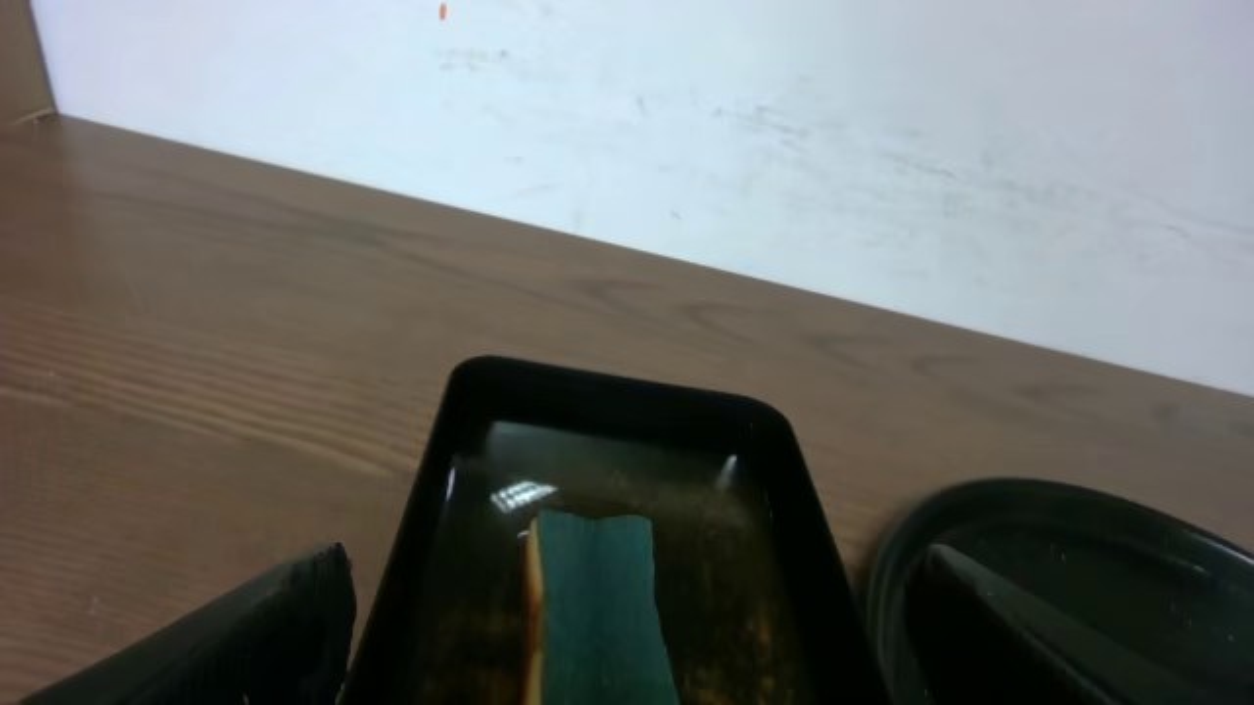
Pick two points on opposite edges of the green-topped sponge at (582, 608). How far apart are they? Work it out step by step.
Actual span ≈ 4.9 cm
Edge pixels: (528, 608), (655, 608)
Span in the image = 655 - 528 = 127 px
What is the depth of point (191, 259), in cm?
43.2
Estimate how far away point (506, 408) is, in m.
0.352
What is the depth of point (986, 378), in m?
0.550
